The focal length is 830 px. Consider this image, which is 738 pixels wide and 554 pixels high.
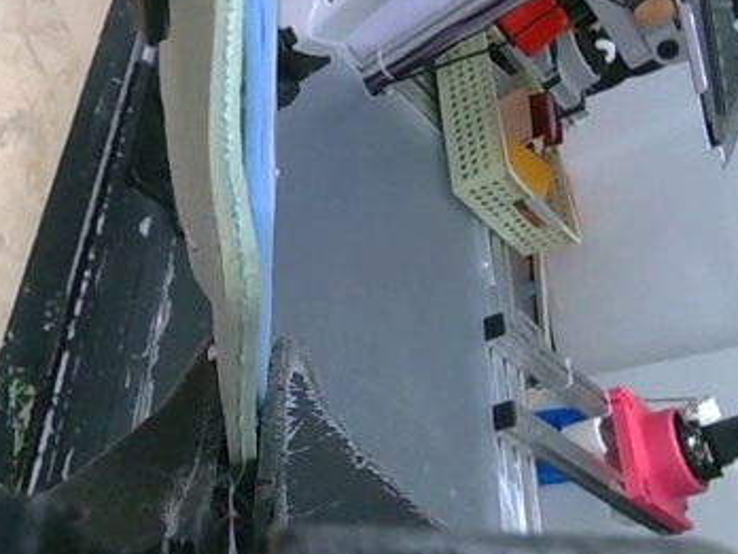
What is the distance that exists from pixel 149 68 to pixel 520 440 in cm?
55.0

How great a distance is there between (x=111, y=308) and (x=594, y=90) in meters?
1.32

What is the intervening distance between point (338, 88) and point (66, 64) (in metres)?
0.38

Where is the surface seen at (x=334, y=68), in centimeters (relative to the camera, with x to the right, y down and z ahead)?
(-4.0, -23.7, 92.8)

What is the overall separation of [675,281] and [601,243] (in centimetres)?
35.7

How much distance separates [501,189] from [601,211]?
2.42 metres

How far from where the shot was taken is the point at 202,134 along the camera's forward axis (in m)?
0.10

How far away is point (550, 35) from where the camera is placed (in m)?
1.23

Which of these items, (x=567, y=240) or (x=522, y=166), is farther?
(x=567, y=240)

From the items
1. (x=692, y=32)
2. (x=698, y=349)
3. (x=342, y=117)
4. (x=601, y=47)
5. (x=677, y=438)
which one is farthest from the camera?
(x=698, y=349)

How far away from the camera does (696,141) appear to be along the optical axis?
3.18 m

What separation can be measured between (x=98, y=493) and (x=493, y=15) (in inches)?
35.61

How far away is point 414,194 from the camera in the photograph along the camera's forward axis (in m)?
0.97

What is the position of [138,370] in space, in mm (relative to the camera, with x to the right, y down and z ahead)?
(-153, 61, 542)

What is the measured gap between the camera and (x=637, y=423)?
3.661 ft

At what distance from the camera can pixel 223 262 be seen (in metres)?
0.10

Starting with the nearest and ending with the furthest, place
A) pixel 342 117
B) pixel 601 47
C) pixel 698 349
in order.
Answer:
pixel 342 117, pixel 601 47, pixel 698 349

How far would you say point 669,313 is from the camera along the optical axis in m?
2.94

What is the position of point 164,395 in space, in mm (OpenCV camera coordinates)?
(-137, 79, 549)

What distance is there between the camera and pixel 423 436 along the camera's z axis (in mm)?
790

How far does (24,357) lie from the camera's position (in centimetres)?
48.2

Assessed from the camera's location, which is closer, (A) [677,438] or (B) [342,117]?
(B) [342,117]

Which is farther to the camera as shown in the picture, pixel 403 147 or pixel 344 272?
pixel 403 147
